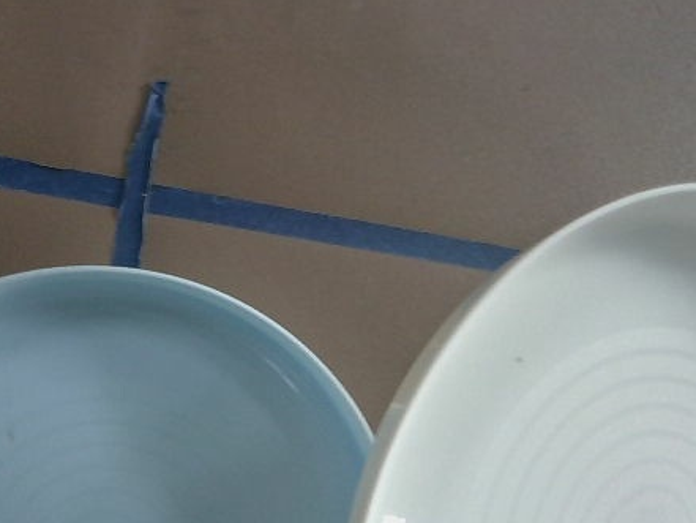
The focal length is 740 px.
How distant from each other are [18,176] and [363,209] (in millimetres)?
114

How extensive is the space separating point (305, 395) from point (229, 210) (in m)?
0.066

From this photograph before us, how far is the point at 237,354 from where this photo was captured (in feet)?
0.727

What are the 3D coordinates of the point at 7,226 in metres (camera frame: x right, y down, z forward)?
(-0.107, -0.011, 0.226)

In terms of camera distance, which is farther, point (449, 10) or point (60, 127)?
point (449, 10)

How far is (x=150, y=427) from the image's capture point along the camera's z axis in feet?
0.712

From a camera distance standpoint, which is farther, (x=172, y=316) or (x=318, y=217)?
(x=318, y=217)

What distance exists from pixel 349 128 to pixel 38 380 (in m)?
0.130

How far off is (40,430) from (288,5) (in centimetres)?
15.9

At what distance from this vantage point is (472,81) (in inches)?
10.67

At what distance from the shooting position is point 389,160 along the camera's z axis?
0.261 meters

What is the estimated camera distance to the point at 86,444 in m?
0.212

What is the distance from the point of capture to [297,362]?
22.4 cm

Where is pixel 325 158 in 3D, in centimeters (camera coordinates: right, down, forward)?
(-0.8, -3.5, 25.5)

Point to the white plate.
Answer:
(622, 422)

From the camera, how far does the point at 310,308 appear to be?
252 mm

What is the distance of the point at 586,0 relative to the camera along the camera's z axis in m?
0.285
